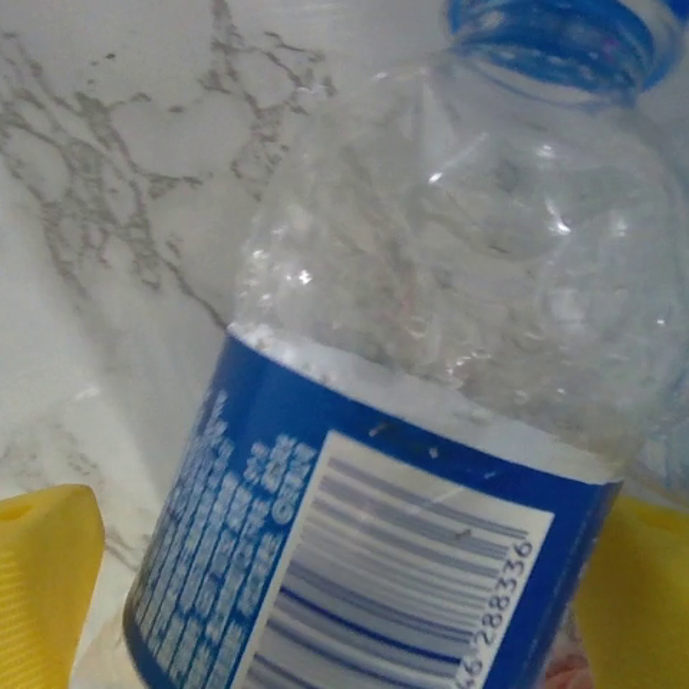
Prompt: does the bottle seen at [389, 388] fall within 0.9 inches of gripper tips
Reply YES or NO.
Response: NO

